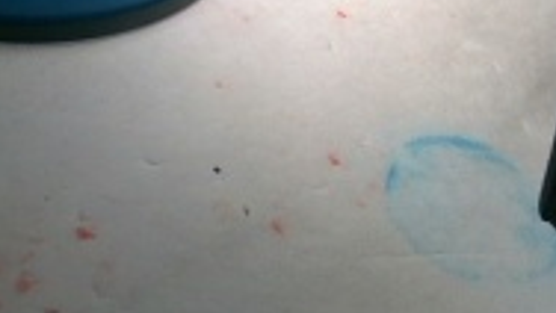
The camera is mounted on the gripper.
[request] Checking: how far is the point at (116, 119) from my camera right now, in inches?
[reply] 6.9
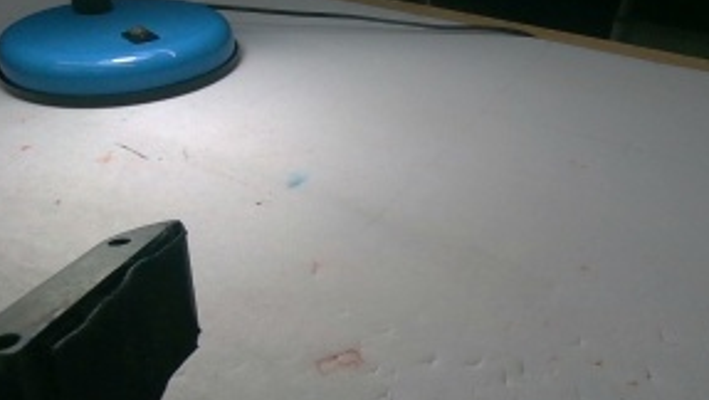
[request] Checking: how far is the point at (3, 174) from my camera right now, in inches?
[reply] 10.2
